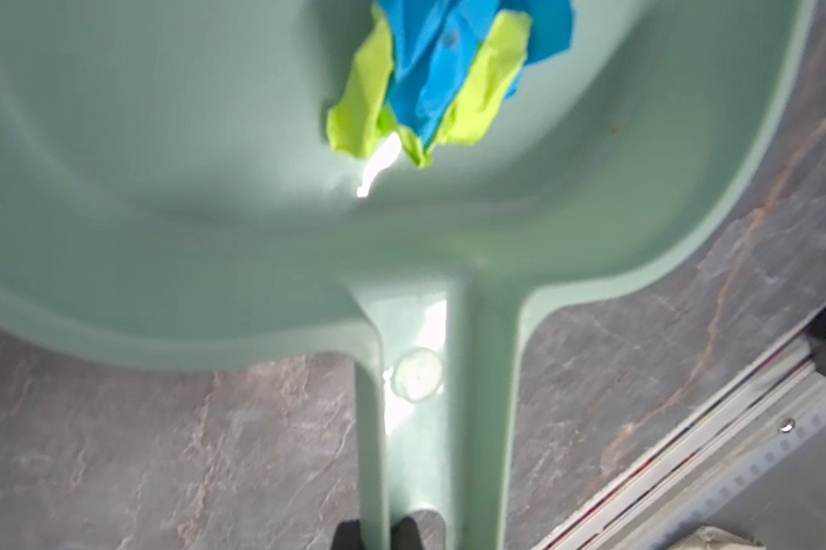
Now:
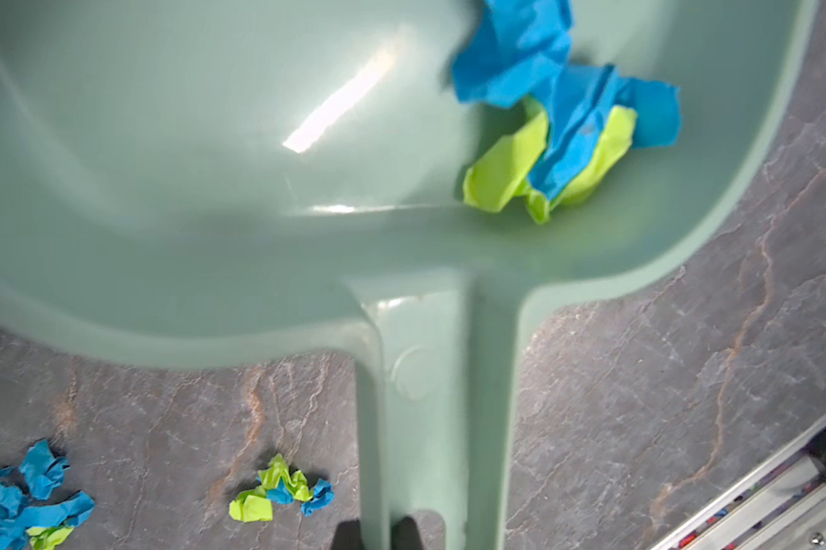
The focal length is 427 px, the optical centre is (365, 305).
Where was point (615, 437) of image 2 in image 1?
[560, 390]
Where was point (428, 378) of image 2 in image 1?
moved
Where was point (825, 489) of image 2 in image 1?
[810, 367]
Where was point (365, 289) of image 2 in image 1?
moved
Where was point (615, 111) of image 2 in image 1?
moved
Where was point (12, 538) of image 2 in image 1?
out of view
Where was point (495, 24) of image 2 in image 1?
out of view
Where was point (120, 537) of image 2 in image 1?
out of view
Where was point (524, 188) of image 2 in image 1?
moved
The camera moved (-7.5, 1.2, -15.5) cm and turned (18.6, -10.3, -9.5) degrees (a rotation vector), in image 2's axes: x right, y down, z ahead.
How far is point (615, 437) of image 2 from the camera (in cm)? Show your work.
Match in image 1: (560, 390)
Lens distortion: small
With the camera's turn undone = (560, 390) rotated by (-18.6, 10.3, 9.5) degrees = (668, 621)
Disparity in y = 621 - 437 = 184 px
Pixels from centre = 621 - 305 = 316 px
Depth = (focal length × move down - pixels from centre × move ahead) / disparity = (427 × 1.2 - 316 × (-15.5)) / 184 = (512.4 - (-4898)) / 184 = 5410.4 / 184 = 29.4 cm
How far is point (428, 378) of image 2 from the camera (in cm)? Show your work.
Match in image 1: it moved, so can't triangulate
Depth ≈ 7.6 cm
